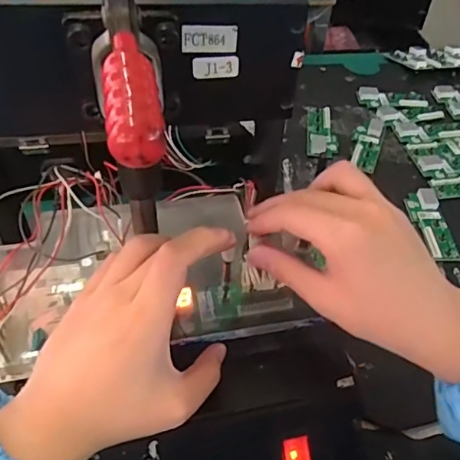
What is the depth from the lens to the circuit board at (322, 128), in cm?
65.7
